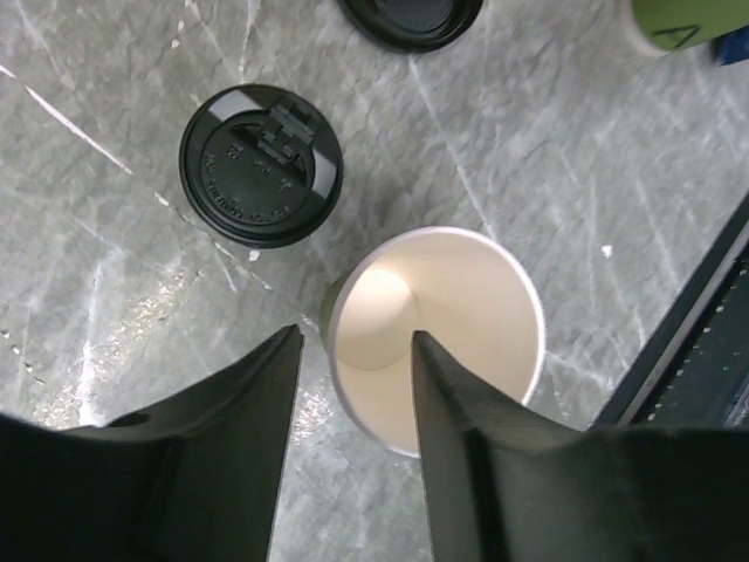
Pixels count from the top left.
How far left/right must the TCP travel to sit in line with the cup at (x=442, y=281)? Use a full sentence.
In the left-right direction, the cup at (x=442, y=281) is displaced from the claw by 4.2cm right.

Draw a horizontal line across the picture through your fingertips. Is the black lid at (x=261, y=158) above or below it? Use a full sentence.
The black lid at (x=261, y=158) appears above the fingertips in the picture.

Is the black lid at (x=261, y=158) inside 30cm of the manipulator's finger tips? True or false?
true

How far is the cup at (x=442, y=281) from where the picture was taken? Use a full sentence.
From where the picture was taken, the cup at (x=442, y=281) is about 24.1cm away.

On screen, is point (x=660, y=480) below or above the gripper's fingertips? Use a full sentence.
In the 2D image, point (x=660, y=480) is below the gripper's fingertips.

